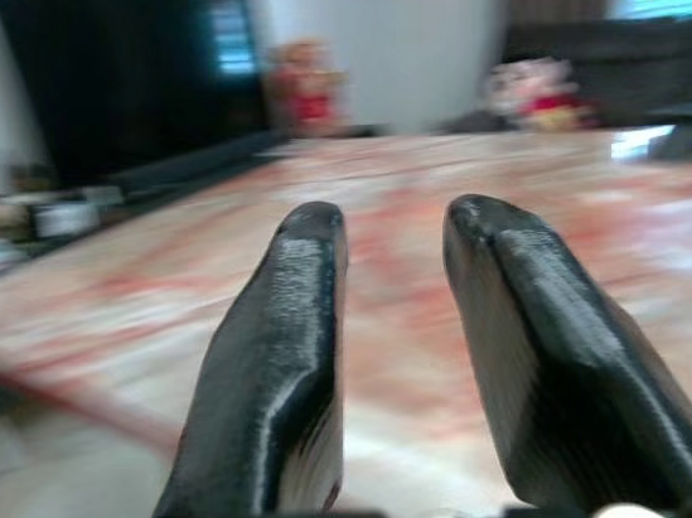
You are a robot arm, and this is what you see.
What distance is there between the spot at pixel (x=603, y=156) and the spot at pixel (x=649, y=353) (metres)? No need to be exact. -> Approx. 0.89 m
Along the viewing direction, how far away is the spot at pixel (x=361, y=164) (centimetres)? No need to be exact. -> Approx. 98 cm
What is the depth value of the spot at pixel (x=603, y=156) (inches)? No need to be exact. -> Approx. 33 in
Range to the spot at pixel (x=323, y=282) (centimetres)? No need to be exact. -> Approx. 6 cm
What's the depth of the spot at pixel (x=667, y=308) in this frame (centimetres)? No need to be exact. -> Approx. 36 cm
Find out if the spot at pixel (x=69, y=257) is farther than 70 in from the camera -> No
